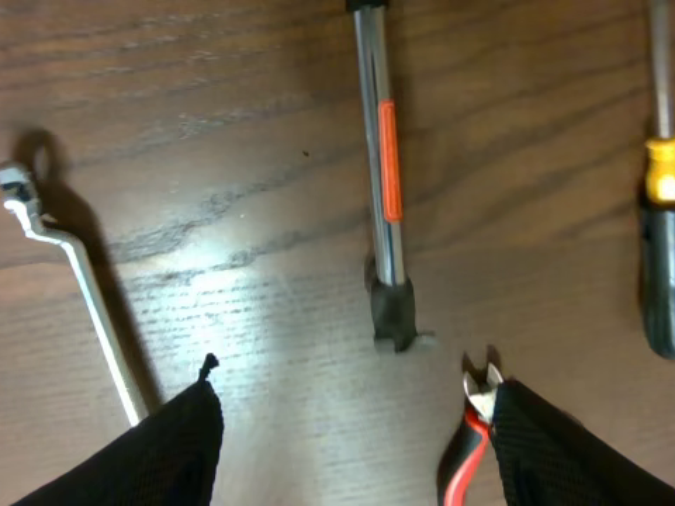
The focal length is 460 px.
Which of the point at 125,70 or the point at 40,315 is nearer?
the point at 125,70

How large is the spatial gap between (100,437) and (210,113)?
159 millimetres

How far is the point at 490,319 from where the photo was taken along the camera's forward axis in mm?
194

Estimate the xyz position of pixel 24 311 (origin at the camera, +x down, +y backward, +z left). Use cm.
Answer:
(2.3, -18.1, 12.1)

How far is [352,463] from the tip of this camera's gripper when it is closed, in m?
0.152

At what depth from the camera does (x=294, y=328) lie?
19.1 cm

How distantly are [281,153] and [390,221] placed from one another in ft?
0.153

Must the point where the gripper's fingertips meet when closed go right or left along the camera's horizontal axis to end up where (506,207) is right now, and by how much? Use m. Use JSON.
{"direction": "right", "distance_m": 0.061}

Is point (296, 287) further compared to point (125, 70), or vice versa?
point (296, 287)

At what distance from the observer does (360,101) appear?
5.95 inches

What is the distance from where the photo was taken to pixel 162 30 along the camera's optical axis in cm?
13.9

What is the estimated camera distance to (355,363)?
0.657 feet

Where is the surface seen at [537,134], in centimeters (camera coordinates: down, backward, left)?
(-4.2, -15.9, -7.1)

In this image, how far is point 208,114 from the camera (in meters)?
0.151

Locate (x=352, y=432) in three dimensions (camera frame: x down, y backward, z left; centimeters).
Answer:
(8.6, -21.9, -0.7)

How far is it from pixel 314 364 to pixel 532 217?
0.357 ft

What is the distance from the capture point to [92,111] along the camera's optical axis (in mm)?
149

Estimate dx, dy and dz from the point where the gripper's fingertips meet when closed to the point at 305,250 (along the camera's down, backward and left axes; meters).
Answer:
(-0.035, -0.080, 0.015)

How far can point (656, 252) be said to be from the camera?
168 mm

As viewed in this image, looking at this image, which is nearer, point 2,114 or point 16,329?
point 2,114

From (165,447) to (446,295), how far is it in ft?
0.449

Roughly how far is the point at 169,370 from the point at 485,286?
13.8cm

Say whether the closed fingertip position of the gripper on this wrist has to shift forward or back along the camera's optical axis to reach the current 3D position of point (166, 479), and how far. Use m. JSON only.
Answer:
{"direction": "back", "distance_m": 0.022}

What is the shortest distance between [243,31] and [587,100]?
0.117m

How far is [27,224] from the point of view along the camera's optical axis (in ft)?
0.488
